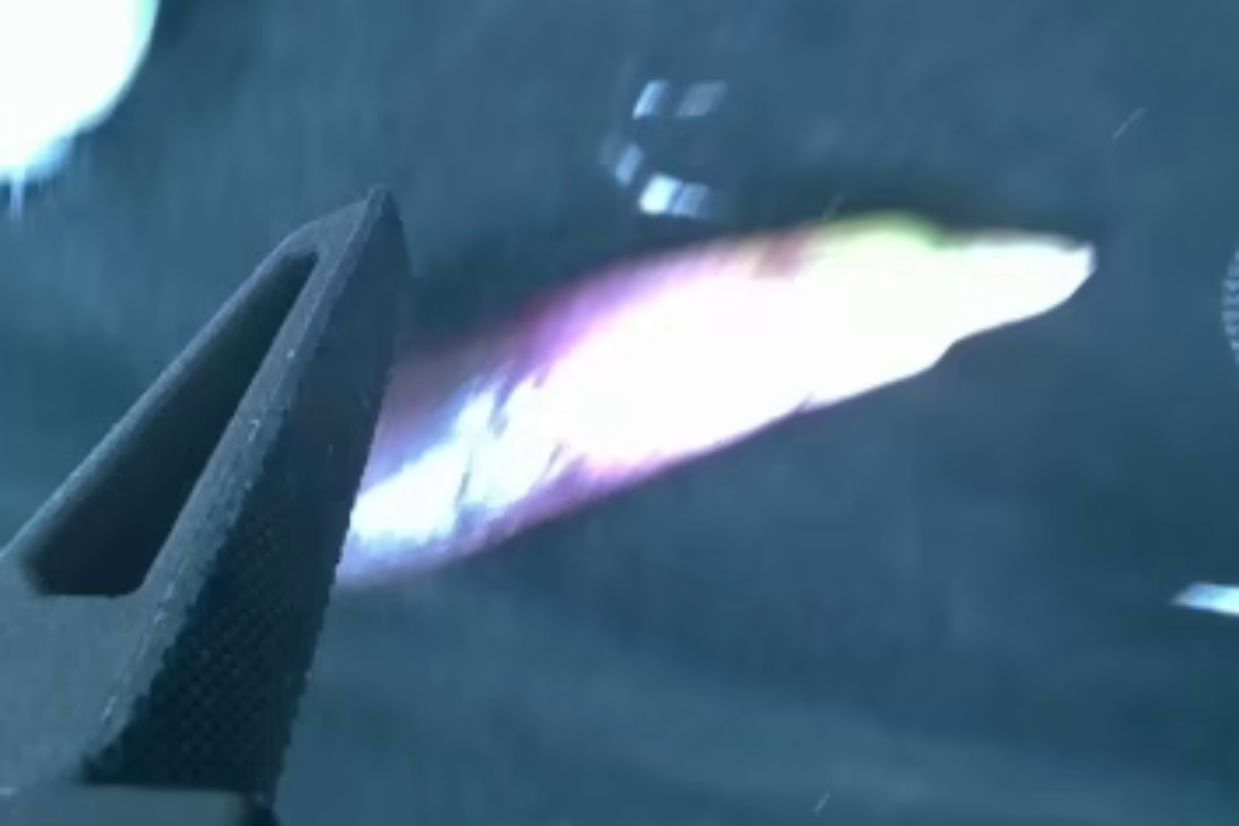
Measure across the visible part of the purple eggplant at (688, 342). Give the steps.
True size ≈ 3.5 cm
Endpoints: (654, 257), (728, 442)
Size in the image = sqrt((728 - 654)^2 + (442 - 257)^2) = 199 px
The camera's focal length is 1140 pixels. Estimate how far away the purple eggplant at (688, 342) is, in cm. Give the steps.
Distance = focal length * true size / size in the image = 1140 * 3.5 / 199 = 20.1 cm
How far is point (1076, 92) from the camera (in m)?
0.180
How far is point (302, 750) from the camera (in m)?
0.316
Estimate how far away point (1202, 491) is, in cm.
20.5
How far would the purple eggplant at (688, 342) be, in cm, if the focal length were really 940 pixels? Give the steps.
Distance = focal length * true size / size in the image = 940 * 3.5 / 199 = 16.5 cm
